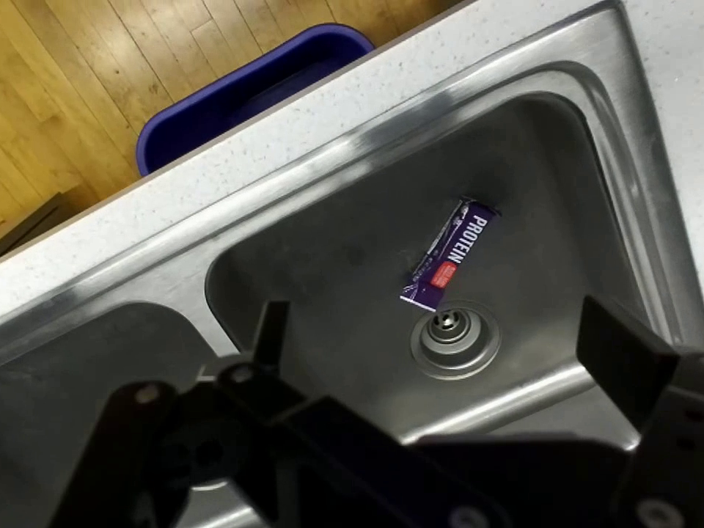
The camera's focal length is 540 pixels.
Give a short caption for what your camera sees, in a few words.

Purple protein bar in a metal sink

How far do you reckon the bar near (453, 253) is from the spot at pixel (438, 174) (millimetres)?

89 mm

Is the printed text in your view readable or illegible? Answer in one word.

Readable

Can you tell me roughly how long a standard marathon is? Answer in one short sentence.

A standard marathon is about 42.2 kilometres long.

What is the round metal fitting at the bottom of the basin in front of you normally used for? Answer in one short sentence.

It is a drain that lets water flow out of the sink.

